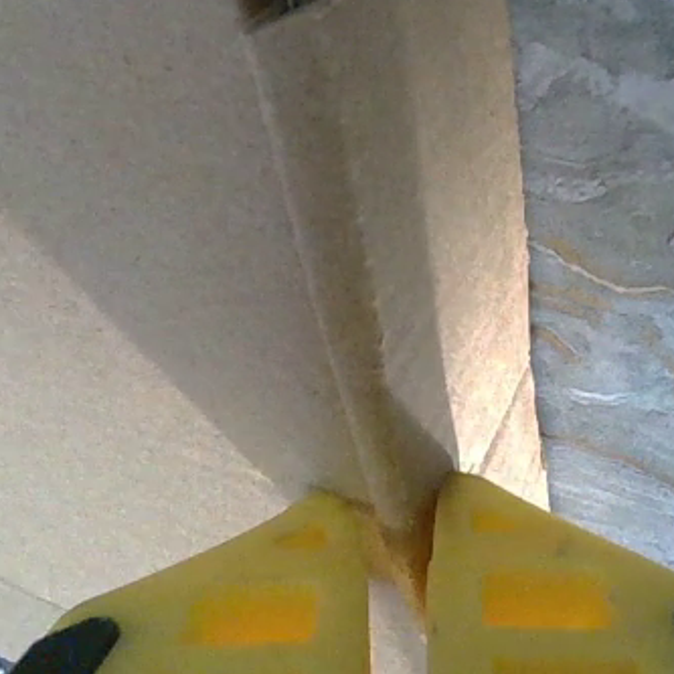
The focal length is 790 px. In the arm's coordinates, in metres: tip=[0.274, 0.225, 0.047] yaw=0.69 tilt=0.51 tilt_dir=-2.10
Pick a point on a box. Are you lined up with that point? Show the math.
Box: at (130, 233)
Spot straight below the gripper: (439, 454)
Error right in the picture ≈ -0.034 m
Error up in the picture ≈ 0.031 m
Picture right, in the arm's axes = (cos(yaw), sin(yaw)) = (cos(0.69), sin(0.69)) = (0.771, 0.637)
Picture up, in the arm's axes = (-sin(yaw), cos(yaw)) = (-0.637, 0.771)
Move = error right × picture right + error up × picture up = -0.034 × (0.771, 0.637) + 0.031 × (-0.637, 0.771) = (-0.046, 0.002) m
New position = tip + move = (0.274, 0.225) + (-0.046, 0.002) = (0.228, 0.227) m
Distance to move = √((-0.046)² + 0.002²) = 0.046 m
Lined up (within 0.02 m)? 0.046 ≥ 0.02, so no
